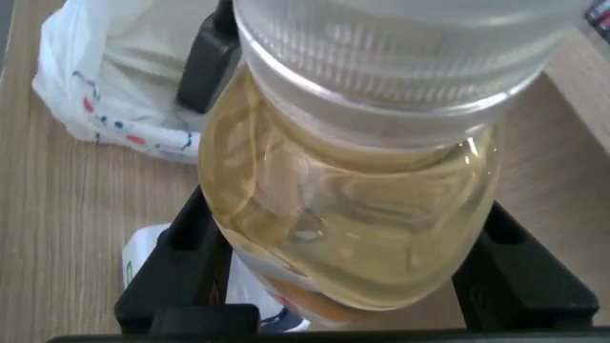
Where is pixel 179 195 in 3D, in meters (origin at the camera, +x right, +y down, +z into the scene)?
(-0.116, 0.022, 0.287)

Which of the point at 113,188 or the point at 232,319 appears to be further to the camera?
the point at 113,188

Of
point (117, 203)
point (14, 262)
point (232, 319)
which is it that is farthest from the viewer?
point (117, 203)

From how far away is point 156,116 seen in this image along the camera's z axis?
31.2 cm

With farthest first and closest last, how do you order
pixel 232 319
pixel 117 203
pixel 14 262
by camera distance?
pixel 117 203 > pixel 14 262 > pixel 232 319

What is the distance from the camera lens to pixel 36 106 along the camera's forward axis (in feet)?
0.854

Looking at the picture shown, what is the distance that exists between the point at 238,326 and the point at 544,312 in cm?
6.2

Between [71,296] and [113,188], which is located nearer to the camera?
[71,296]

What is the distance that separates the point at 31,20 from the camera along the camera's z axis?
295 mm

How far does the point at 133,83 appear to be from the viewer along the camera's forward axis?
1.030 ft

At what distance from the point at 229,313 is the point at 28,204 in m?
0.246

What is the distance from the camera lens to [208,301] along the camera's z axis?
78 millimetres

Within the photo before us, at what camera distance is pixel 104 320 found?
8.45 inches

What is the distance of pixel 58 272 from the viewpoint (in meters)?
0.214

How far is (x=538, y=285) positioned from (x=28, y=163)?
0.314 metres

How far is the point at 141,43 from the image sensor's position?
0.319m

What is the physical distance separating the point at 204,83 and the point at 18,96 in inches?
5.87

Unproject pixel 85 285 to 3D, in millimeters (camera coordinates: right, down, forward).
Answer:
(-156, 81, 219)

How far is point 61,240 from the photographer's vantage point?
22.4 cm

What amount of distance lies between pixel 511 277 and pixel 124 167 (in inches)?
11.47

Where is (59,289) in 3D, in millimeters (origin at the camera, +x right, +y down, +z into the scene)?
(-168, 80, 211)

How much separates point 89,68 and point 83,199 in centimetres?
10.1

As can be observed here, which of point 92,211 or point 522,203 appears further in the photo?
point 522,203
